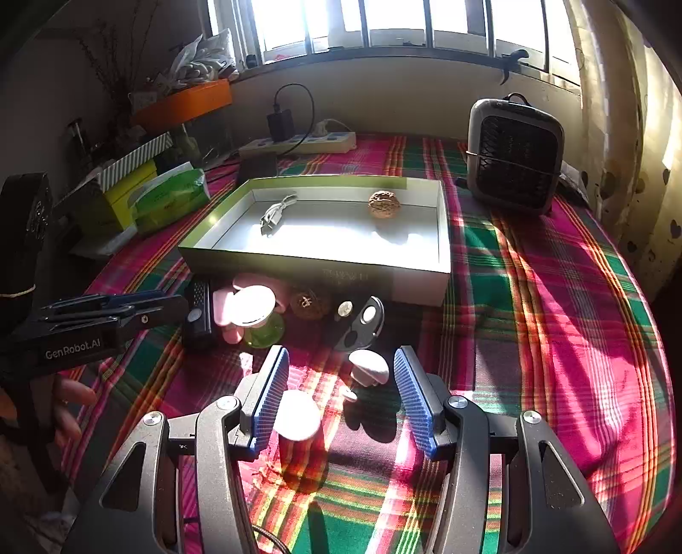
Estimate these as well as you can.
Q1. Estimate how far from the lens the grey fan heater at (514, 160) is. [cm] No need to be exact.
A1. 22

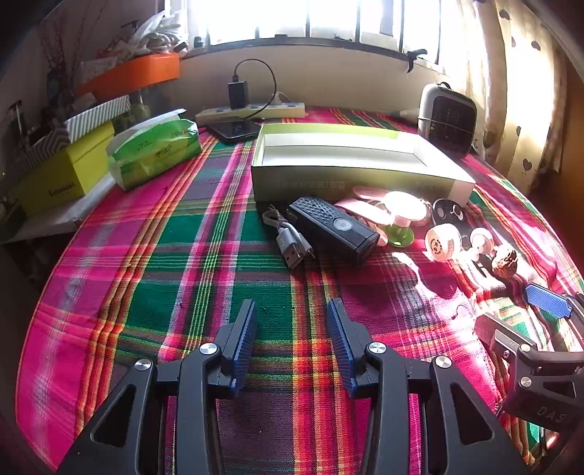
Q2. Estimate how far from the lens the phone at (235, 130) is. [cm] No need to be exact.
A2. 34

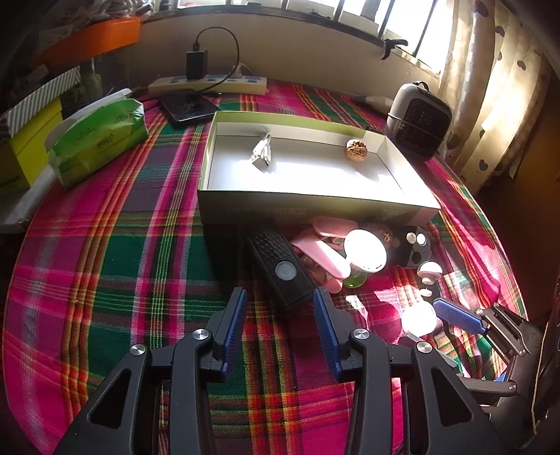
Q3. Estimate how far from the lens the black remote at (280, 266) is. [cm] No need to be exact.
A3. 13

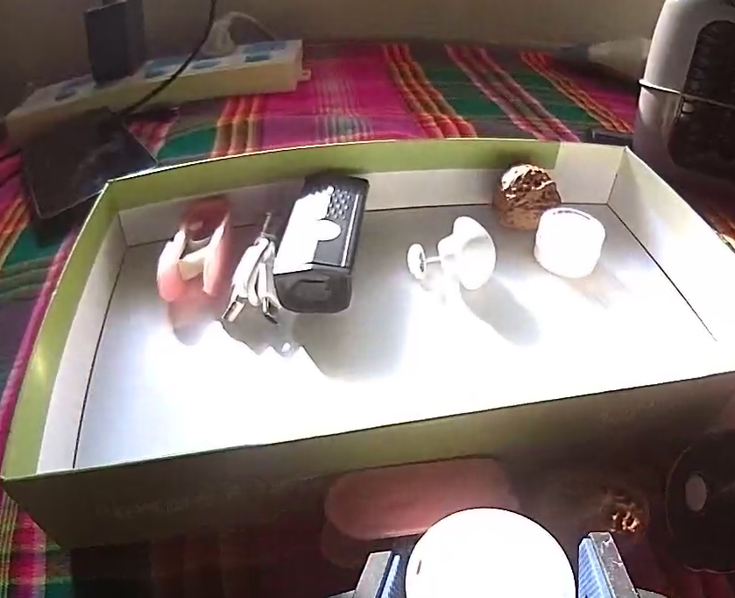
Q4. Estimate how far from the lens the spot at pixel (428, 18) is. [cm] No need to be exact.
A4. 51

